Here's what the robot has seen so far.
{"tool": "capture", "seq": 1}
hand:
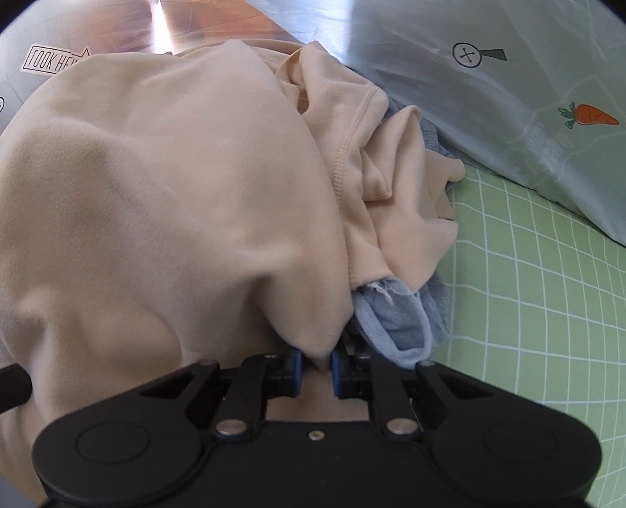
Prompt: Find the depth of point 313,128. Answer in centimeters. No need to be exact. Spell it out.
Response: Fourteen centimetres

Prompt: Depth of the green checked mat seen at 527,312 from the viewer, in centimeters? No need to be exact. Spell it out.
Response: Twenty-three centimetres

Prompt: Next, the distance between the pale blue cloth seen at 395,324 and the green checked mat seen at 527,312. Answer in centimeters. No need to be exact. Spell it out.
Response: Twenty centimetres

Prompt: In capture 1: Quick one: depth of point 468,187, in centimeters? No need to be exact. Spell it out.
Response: Twenty-nine centimetres

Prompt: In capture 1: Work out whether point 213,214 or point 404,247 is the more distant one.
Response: Point 404,247

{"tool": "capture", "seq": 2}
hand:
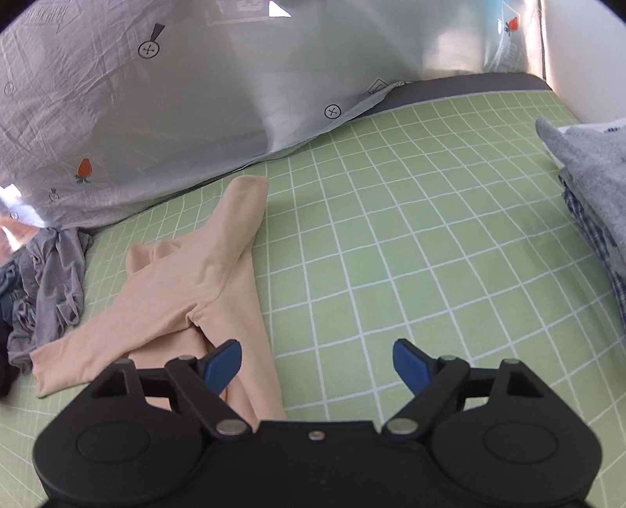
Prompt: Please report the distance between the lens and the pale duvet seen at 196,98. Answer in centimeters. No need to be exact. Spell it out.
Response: Thirty-three centimetres

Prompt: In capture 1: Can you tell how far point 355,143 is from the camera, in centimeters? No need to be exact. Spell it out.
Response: Fourteen centimetres

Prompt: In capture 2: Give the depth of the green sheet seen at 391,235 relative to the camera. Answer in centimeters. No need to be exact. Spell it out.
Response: Twenty-nine centimetres

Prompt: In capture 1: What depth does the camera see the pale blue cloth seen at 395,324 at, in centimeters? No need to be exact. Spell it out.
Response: Twelve centimetres

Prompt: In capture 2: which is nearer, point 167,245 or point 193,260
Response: Point 193,260

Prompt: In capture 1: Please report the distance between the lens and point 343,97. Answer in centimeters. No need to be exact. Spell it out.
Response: Fifteen centimetres

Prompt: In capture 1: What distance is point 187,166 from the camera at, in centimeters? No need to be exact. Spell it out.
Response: Eleven centimetres

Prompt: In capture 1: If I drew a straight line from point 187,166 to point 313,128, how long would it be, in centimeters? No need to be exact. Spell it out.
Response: Seven centimetres

